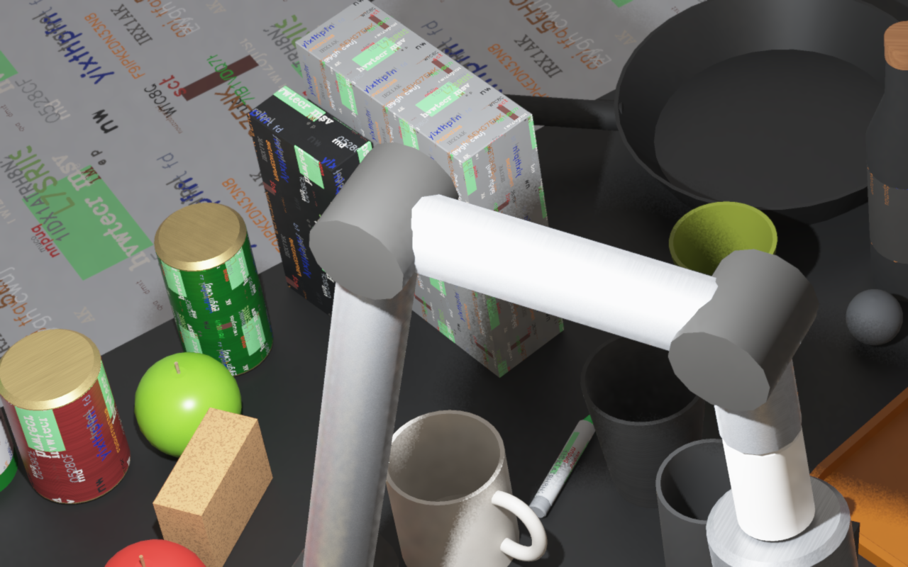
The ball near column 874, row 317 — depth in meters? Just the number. 2.2
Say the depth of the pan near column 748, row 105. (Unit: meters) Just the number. 2.4
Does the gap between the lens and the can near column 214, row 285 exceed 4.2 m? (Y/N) N.
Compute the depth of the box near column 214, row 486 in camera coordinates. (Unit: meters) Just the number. 2.1
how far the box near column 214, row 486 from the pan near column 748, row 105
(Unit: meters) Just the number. 0.5
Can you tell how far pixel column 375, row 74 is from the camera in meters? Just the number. 2.2
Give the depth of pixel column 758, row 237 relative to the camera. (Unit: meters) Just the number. 2.2
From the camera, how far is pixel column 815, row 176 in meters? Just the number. 2.3
